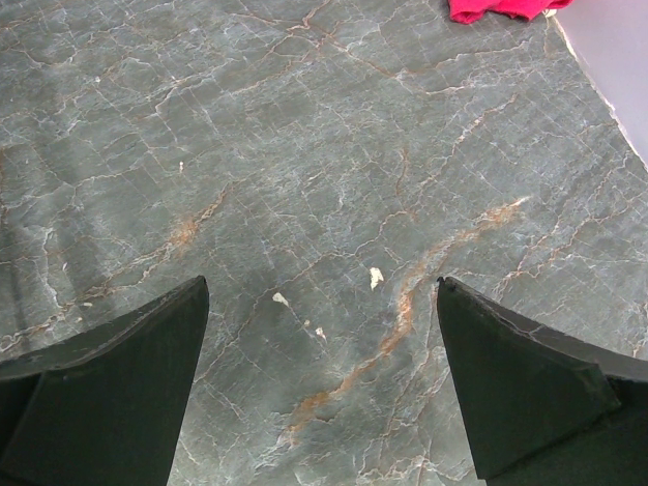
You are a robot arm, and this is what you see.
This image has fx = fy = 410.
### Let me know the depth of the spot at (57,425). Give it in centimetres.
Somewhere near 6.6 centimetres.

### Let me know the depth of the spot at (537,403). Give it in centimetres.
Somewhere near 8.0 centimetres.

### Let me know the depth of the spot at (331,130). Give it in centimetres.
Somewhere near 22.4 centimetres.

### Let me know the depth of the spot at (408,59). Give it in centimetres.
Somewhere near 24.8 centimetres.

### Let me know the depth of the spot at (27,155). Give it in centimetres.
Somewhere near 20.1 centimetres.

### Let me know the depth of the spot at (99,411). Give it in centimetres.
Somewhere near 7.8 centimetres.

